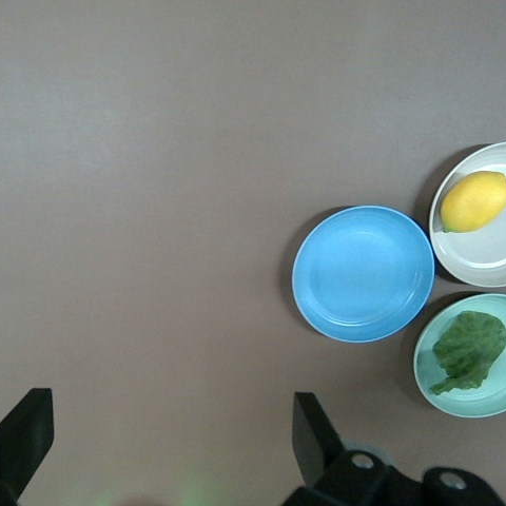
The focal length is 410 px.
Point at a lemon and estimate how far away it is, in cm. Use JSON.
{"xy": [474, 200], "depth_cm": 50.4}
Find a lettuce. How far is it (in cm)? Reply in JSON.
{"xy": [467, 347], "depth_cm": 59.9}
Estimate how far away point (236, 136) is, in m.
0.553
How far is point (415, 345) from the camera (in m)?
0.614
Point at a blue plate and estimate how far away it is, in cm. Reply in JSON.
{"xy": [366, 271], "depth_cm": 58.5}
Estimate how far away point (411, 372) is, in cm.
62.5
